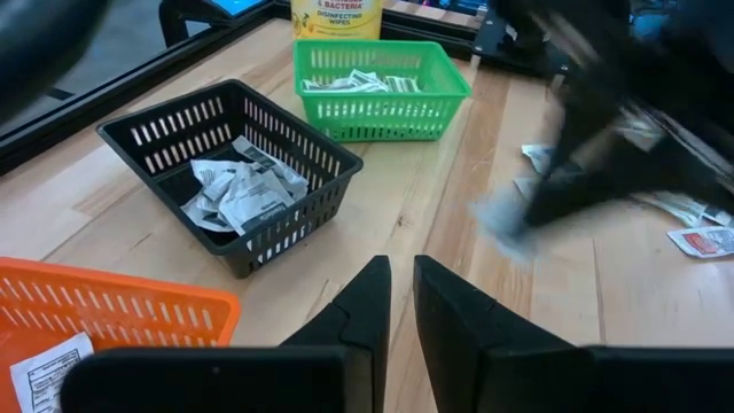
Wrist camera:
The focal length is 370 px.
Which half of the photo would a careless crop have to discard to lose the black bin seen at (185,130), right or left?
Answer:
Left
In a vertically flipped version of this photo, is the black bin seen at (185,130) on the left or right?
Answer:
Left
